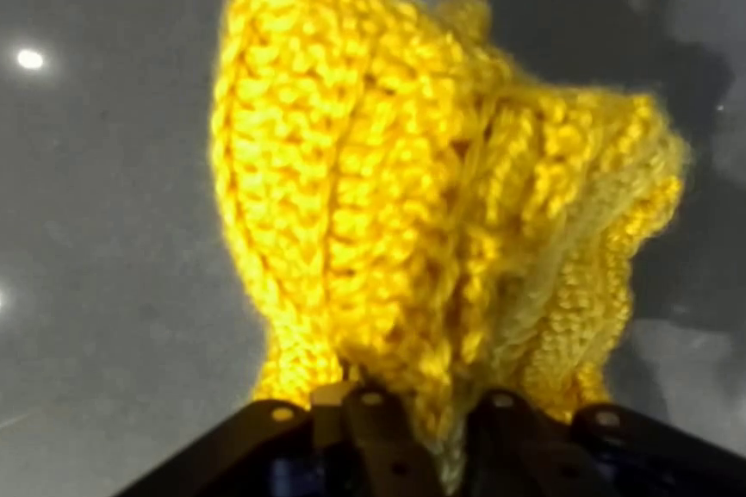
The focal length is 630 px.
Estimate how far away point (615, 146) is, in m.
0.137
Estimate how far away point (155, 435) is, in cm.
32.2
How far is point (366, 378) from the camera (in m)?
0.139
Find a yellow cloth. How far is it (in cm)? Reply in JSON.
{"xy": [448, 192], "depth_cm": 12.8}
